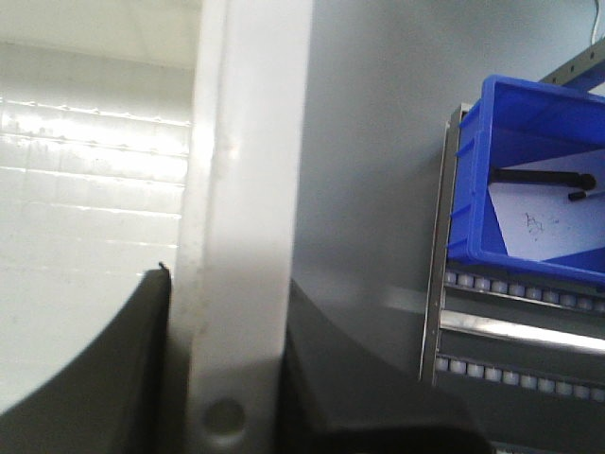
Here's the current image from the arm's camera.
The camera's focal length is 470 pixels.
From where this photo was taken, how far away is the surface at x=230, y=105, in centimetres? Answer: 8.2 cm
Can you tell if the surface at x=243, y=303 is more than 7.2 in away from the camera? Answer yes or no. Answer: no
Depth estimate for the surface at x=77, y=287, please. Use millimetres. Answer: 278 mm
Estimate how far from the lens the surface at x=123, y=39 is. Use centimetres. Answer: 27.5 cm
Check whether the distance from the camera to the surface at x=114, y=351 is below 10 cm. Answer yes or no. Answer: yes
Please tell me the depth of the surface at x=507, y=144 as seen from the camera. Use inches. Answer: 42.2 in
